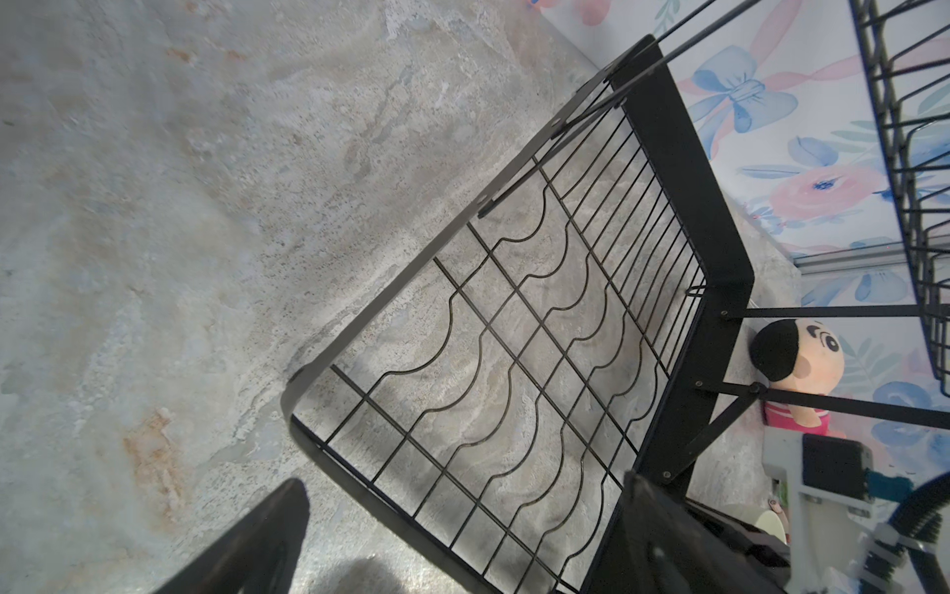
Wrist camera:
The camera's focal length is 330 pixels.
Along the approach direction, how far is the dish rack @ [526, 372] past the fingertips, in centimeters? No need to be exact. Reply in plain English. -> To be level with the dish rack @ [526, 372], the gripper must still advance 16 cm.
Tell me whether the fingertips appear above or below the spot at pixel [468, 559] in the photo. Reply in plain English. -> In the photo, the fingertips are above the spot at pixel [468, 559].
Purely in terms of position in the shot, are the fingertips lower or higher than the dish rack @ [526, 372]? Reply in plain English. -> In the shot, the fingertips appear lower than the dish rack @ [526, 372].
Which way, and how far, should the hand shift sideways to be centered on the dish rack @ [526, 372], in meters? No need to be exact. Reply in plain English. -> To line the gripper up with the dish rack @ [526, 372], it needs to move 0.05 m right.
